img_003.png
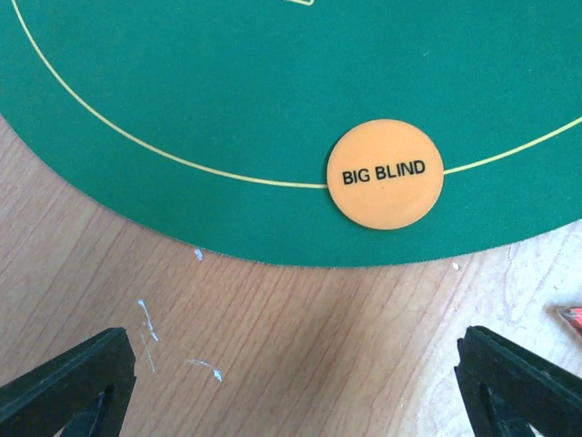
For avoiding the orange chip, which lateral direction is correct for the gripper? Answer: Left.
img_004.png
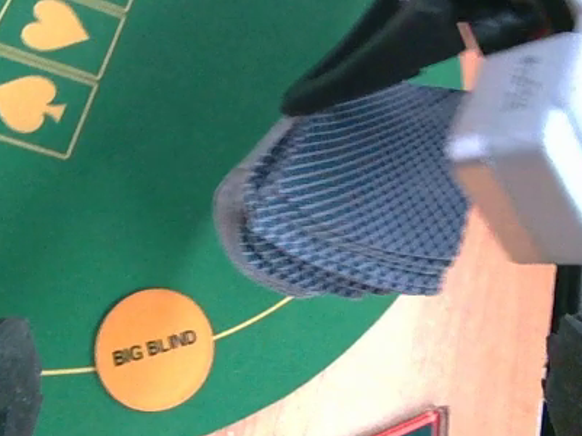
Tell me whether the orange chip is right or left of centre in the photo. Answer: Left.
